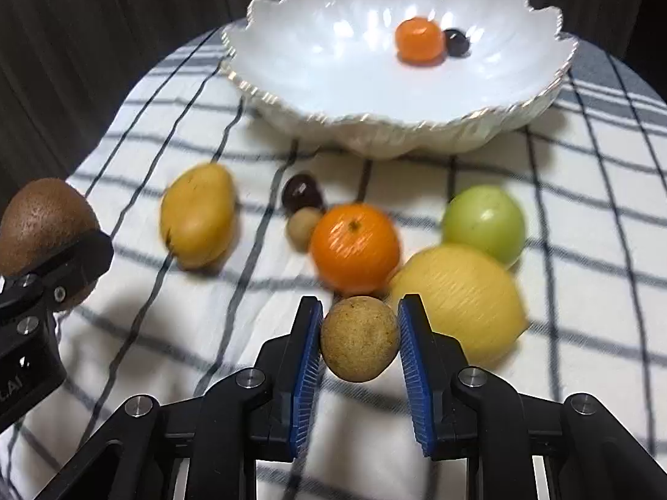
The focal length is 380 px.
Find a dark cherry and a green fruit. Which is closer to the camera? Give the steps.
Dark cherry: at (300, 191), depth: about 22.3 cm
Green fruit: at (483, 218), depth: about 17.8 cm
Compare the depths: 17.8 < 22.3
Closer: green fruit
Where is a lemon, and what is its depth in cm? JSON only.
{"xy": [470, 298], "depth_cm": 14.1}
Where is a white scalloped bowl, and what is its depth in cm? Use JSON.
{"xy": [314, 58], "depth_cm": 34.2}
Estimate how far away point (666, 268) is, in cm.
18.7
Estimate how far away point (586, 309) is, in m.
0.180
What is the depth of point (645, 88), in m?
0.311
